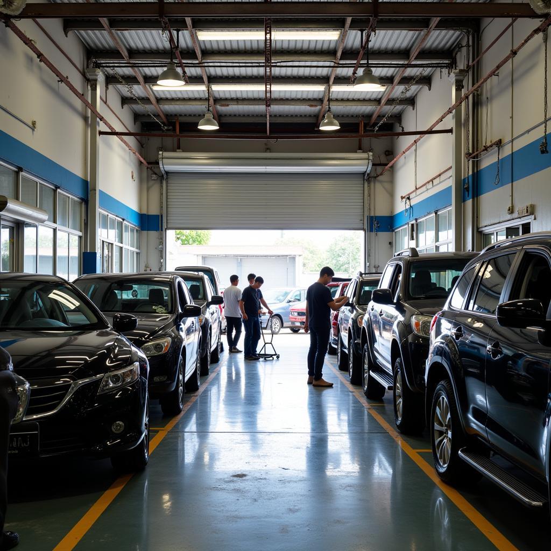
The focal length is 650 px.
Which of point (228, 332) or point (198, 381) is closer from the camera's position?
point (198, 381)

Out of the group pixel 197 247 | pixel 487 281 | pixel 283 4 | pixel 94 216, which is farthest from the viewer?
pixel 197 247

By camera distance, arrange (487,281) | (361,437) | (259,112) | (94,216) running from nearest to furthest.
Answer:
(487,281) → (361,437) → (94,216) → (259,112)

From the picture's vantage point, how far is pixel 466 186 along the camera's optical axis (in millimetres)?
16219

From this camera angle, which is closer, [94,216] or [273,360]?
[273,360]

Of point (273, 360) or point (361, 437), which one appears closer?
point (361, 437)

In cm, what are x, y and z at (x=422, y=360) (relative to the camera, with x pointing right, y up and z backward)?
(148, -86, -658)

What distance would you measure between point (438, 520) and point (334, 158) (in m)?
21.0

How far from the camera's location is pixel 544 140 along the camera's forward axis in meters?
11.8

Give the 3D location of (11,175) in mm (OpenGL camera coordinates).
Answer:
(-5155, 1945, -12703)

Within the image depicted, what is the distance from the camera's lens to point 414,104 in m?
22.6

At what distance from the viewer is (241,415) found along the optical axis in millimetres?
8180

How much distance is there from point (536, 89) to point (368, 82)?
11.0 feet

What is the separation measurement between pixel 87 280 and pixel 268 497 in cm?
508

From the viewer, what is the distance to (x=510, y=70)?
13531mm

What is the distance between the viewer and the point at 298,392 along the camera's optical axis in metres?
10.1

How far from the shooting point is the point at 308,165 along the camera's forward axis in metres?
24.2

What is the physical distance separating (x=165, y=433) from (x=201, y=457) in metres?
1.15

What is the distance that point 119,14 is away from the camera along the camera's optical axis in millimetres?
10289

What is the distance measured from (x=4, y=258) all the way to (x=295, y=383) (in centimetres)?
597

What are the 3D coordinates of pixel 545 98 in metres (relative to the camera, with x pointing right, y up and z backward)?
(4.80, 3.14, -11.56)

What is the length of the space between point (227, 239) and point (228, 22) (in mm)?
63767

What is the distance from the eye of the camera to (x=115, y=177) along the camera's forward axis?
2117cm
